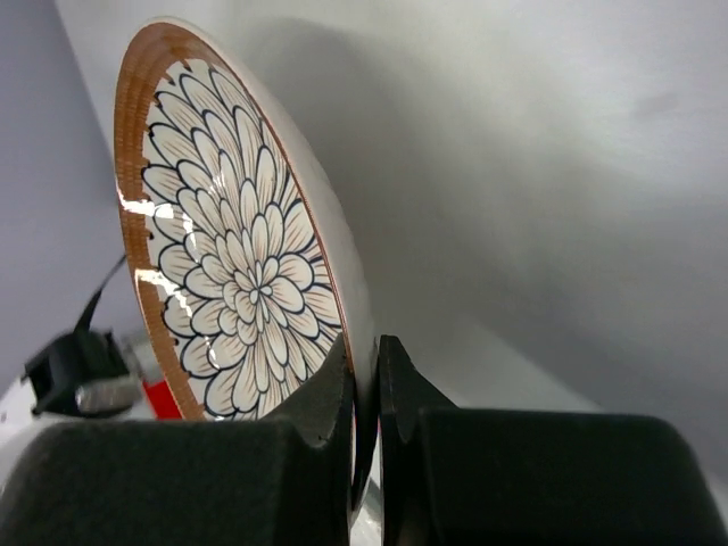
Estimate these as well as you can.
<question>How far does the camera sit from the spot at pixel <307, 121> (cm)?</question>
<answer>19.4 cm</answer>
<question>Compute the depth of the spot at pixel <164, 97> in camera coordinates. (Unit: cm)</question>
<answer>19.0 cm</answer>
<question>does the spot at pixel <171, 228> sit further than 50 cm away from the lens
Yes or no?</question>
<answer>no</answer>
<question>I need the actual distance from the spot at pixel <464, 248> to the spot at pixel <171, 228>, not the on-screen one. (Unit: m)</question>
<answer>0.160 m</answer>
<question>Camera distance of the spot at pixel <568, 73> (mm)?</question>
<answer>101 mm</answer>
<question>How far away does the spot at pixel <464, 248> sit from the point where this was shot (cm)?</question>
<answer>14.9 cm</answer>
